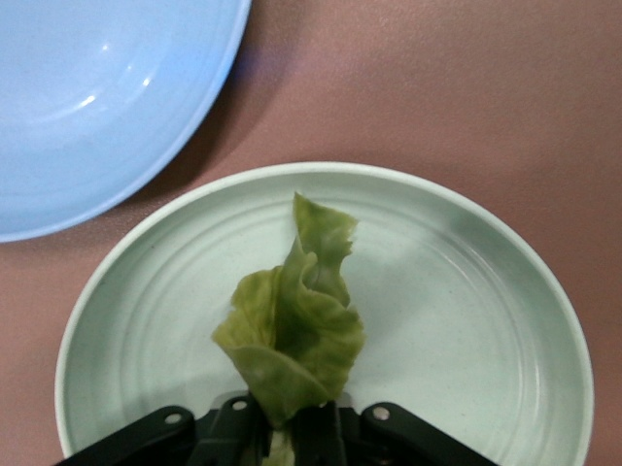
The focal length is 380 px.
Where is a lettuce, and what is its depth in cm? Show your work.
Position in the image: (293, 337)
Edges: (257, 400), (351, 218)
Apparent size = √((351 - 257)² + (400 - 218)²) = 205 px
Actual size ≈ 6.7 cm
Distance from the camera = focal length × actual size / apparent size = 380 × 6.7 / 205 = 12.4 cm
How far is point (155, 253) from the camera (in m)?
0.135
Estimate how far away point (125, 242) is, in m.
0.122
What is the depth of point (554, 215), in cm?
14.5
